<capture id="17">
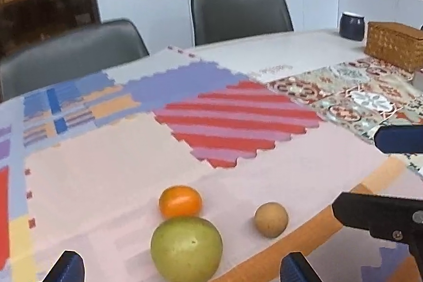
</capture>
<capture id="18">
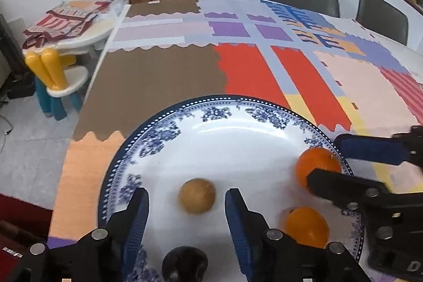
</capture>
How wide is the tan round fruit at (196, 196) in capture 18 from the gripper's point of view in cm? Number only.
2.6
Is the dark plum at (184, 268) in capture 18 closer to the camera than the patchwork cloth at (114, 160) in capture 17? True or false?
true
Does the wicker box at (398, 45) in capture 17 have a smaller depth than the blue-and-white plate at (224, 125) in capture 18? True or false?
false
